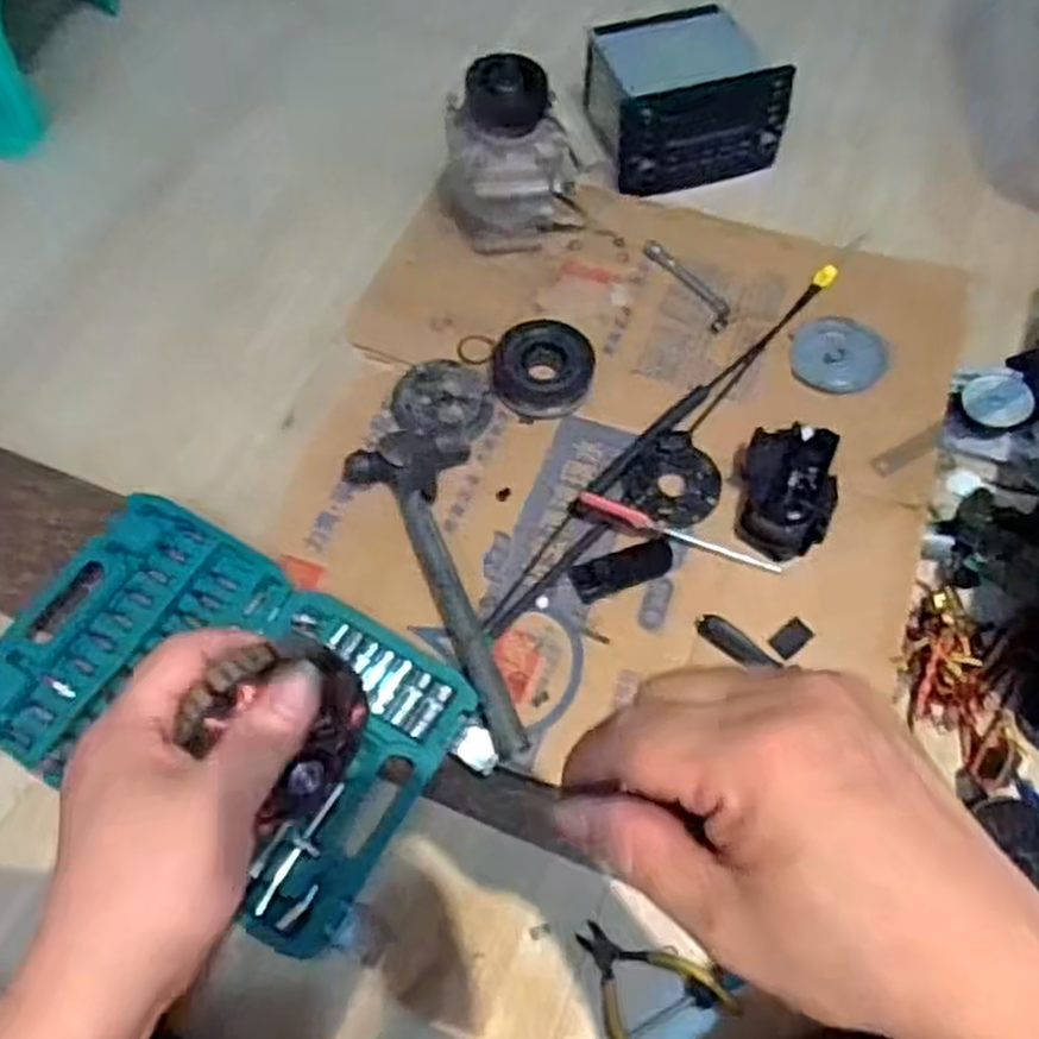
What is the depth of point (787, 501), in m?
0.839
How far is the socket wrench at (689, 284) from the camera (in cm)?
104.4
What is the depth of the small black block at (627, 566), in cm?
87.1
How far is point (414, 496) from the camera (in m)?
0.817
